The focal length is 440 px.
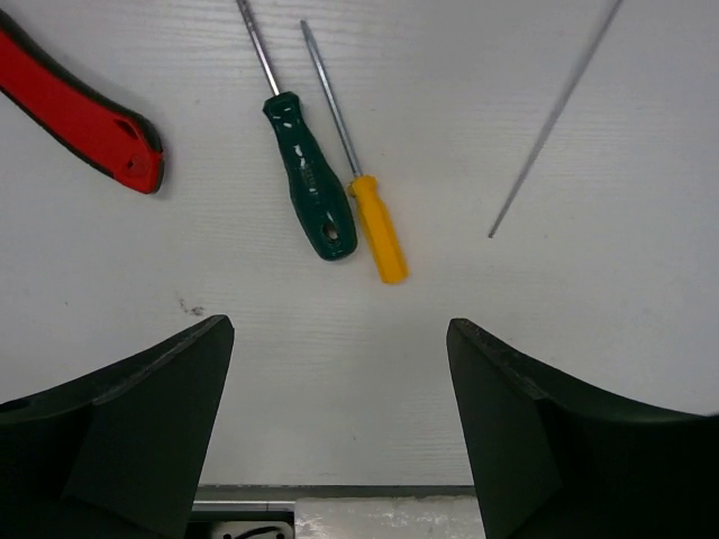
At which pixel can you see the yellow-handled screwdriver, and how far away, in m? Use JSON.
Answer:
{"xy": [376, 225], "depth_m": 0.262}

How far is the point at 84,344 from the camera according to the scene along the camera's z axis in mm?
289

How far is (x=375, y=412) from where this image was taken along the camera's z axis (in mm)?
311

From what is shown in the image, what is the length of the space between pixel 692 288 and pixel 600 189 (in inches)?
3.96

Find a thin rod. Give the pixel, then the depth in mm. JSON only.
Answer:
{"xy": [556, 112], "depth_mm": 264}

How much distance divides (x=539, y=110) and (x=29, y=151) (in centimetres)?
30.5

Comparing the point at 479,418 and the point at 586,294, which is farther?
the point at 586,294

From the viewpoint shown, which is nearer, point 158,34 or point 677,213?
point 158,34

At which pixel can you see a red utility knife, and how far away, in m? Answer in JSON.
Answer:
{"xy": [84, 118], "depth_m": 0.235}

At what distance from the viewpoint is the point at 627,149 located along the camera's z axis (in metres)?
0.272

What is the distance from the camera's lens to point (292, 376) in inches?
11.87

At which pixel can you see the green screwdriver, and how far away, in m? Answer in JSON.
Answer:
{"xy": [309, 191], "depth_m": 0.247}

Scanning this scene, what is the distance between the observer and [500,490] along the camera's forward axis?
0.097 m

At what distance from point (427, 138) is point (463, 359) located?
17.4 centimetres

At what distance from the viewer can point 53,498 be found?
2.52 inches

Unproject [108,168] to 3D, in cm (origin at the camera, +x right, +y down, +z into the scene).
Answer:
(-13.8, -6.0, 24.3)

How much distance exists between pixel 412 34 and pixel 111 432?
25.2 cm

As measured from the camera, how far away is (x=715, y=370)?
31.5 cm

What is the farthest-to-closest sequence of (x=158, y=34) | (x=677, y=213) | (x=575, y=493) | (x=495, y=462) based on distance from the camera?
(x=677, y=213)
(x=158, y=34)
(x=495, y=462)
(x=575, y=493)

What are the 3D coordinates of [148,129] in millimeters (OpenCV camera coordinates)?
(-115, -82, 243)

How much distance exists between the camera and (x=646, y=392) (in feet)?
1.041
